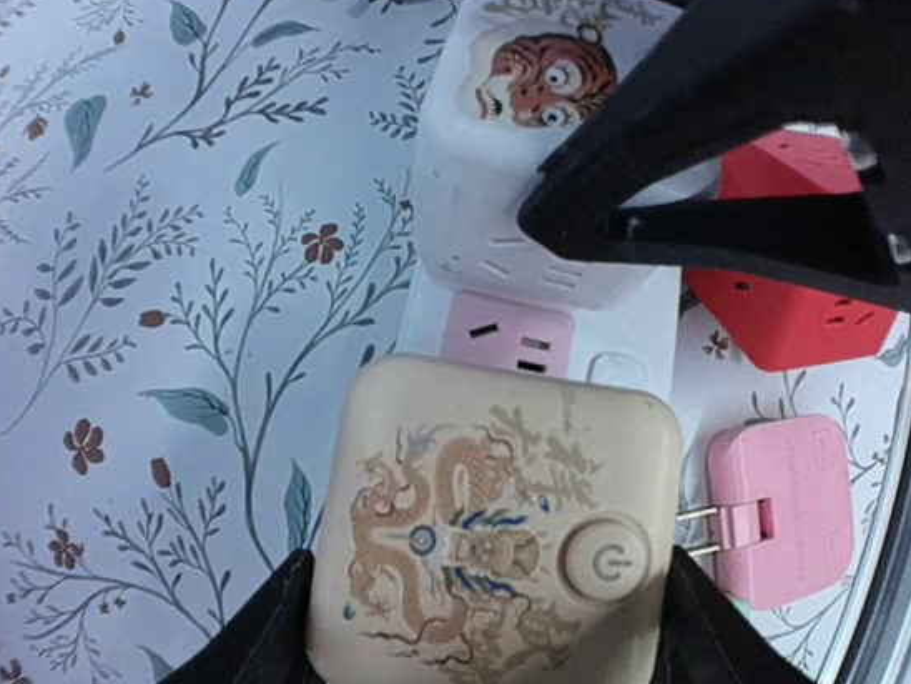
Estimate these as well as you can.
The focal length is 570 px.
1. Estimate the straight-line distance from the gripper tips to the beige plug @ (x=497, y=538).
22 mm
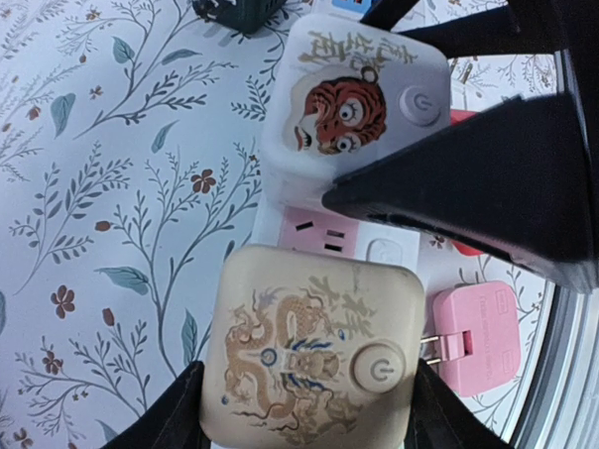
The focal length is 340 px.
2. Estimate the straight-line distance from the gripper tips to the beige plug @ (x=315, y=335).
25 mm
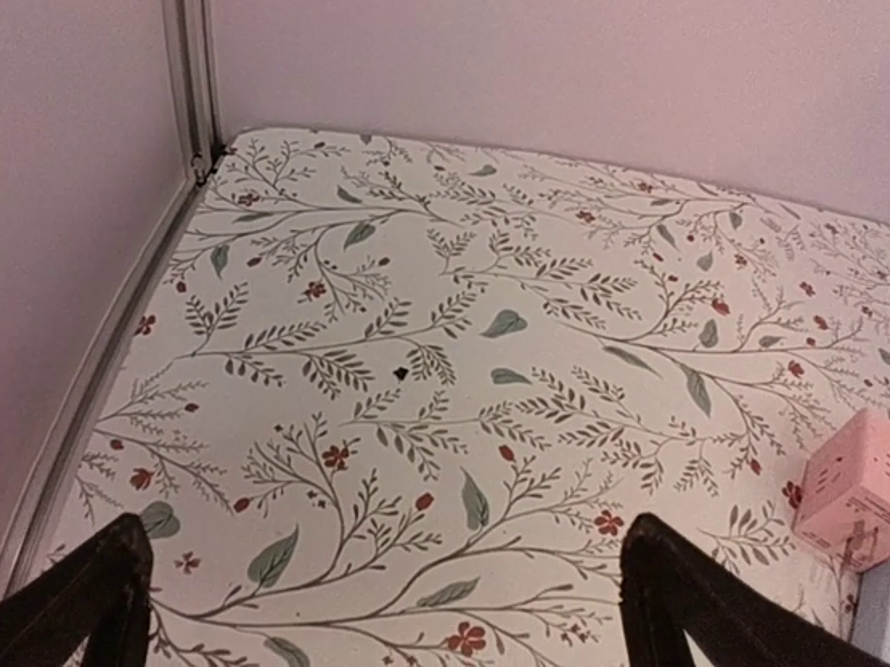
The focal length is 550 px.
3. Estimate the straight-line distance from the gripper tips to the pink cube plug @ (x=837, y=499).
257 mm
